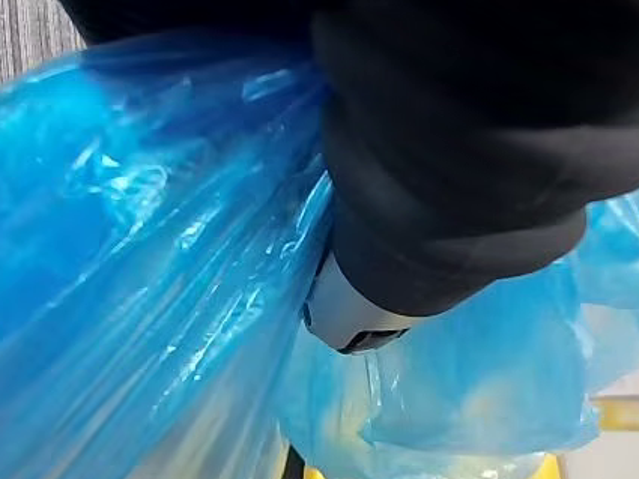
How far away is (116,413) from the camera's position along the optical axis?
10.3cm

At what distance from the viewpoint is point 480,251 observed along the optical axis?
2.53 inches

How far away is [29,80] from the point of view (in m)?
0.097

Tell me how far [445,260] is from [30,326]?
0.085 metres

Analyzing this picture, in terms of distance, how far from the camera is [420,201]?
0.199ft

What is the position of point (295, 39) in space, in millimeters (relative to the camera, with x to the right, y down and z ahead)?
(-4, -37, 88)

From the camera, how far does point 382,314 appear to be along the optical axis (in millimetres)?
80

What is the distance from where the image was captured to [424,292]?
75mm

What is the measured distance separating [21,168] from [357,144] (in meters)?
0.072

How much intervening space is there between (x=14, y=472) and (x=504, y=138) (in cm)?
11.7

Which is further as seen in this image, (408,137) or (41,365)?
(41,365)

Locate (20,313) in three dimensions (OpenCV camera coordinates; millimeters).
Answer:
(-61, 15, 98)

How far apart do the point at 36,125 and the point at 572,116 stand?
9.5 cm

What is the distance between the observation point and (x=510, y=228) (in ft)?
0.199

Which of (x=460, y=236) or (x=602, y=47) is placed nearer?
(x=602, y=47)

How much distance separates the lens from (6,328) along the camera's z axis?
0.098 m

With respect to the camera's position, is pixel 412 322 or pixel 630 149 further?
pixel 412 322
